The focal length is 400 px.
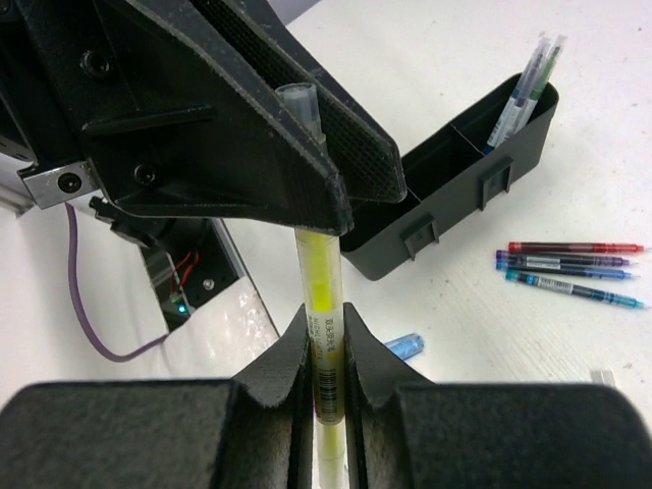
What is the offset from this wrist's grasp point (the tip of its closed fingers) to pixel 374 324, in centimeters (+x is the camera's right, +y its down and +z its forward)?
(4.4, 6.0, 27.8)

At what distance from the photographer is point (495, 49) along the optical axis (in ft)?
1.631

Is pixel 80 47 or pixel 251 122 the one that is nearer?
pixel 251 122

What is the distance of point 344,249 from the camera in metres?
0.364

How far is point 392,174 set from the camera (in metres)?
0.084

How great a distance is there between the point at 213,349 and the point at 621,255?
1.441 feet

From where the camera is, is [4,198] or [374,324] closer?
[374,324]

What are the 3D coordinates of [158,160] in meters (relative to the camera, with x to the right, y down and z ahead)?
(-0.051, -0.026, 0.115)

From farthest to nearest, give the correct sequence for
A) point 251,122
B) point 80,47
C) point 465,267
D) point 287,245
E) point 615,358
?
point 287,245 > point 465,267 > point 615,358 > point 80,47 > point 251,122

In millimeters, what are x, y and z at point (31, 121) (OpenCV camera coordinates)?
(-84, -36, 110)

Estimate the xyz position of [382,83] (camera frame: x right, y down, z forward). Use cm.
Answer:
(6.5, -22.5, 53.5)

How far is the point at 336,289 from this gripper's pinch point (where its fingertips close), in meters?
0.048

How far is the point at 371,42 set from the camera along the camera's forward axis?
1.856ft

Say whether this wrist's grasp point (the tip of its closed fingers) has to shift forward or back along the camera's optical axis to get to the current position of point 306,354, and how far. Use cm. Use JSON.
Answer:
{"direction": "back", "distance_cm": 5.4}

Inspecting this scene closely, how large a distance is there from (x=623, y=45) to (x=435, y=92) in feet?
0.686

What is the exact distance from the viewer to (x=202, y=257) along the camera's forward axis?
20.24 inches

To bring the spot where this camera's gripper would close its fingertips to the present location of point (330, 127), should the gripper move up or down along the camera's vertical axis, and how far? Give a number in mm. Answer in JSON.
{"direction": "up", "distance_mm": 45}

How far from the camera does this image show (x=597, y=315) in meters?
0.365

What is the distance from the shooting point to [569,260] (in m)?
0.383

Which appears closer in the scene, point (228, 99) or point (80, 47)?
point (228, 99)

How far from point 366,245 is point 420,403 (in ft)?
1.065

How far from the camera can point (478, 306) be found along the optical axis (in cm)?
40.1

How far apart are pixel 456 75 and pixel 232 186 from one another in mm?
489

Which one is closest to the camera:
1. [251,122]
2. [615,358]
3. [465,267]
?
[251,122]

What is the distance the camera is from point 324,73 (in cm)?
9.1

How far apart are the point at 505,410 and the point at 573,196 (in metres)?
0.447

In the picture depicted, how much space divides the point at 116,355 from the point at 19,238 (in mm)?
317
